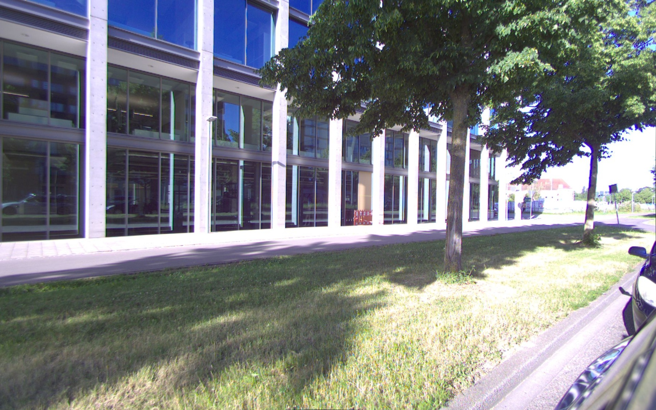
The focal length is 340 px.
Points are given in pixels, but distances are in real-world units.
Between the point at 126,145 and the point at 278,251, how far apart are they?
8.52 m

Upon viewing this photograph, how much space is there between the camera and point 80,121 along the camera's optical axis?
14.2 metres

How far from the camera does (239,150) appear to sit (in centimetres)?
1695

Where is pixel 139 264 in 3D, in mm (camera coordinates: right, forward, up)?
(-4154, 7670, -1376)

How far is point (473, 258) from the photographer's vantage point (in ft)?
29.3

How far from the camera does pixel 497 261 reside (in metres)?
8.43

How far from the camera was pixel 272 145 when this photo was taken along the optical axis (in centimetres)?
1652

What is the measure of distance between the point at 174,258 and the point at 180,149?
8.10m

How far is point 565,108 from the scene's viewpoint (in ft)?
37.5

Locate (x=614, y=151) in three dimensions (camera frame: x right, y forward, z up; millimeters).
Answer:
(10975, 12788, 1797)

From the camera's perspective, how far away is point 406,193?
94.2 feet

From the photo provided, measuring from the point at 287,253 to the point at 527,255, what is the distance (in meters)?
6.65

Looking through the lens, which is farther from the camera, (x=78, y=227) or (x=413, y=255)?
(x=78, y=227)

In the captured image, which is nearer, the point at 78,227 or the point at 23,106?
the point at 78,227

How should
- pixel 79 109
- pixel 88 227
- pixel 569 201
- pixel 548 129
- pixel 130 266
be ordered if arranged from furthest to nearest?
pixel 569 201 > pixel 79 109 > pixel 548 129 > pixel 88 227 > pixel 130 266

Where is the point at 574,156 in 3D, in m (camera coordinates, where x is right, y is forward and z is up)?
(11.46, 15.50, 1.93)

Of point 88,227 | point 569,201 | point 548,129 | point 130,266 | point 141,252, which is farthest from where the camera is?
point 569,201

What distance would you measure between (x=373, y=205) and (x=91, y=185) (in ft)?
48.8

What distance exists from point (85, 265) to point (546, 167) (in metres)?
16.0

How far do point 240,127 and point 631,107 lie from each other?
663 inches

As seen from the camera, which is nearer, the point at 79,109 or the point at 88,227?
the point at 88,227

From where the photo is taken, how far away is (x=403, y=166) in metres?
25.8

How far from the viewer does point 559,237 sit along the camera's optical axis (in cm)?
1487
